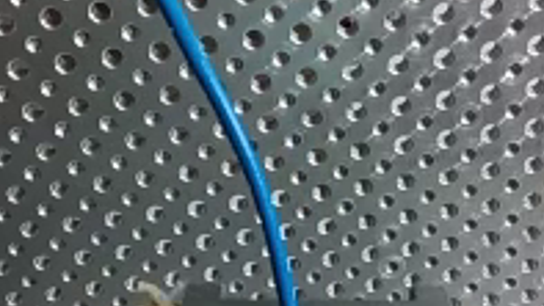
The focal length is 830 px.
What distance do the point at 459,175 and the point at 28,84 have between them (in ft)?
0.647

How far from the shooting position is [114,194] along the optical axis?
390mm

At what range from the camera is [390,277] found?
41.7 centimetres

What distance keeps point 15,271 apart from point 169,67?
136 millimetres

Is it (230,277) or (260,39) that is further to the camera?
(230,277)

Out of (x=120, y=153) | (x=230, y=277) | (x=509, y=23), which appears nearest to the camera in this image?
(x=509, y=23)

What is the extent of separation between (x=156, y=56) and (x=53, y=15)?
0.044m

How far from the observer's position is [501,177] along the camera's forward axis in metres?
0.389

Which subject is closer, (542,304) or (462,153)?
(462,153)

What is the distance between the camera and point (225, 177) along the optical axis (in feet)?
1.267

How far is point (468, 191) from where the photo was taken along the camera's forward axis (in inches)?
15.59

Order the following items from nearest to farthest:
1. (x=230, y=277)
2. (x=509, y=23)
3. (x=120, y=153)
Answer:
(x=509, y=23) < (x=120, y=153) < (x=230, y=277)

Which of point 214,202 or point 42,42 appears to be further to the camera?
point 214,202

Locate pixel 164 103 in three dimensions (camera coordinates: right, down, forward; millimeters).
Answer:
(-47, -22, 368)

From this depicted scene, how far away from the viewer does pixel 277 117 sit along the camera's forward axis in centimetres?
37.2

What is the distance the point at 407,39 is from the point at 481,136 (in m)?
0.061

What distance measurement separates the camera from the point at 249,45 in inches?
14.08

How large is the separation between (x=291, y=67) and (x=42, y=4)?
0.104 meters

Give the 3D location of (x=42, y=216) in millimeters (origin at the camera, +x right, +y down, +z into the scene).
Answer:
(-108, 30, 396)

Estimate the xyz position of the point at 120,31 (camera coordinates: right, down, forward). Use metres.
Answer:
(-0.063, -0.050, 0.352)

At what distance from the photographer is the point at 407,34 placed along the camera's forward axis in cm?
35.4

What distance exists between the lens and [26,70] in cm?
36.4

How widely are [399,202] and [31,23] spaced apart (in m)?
0.182
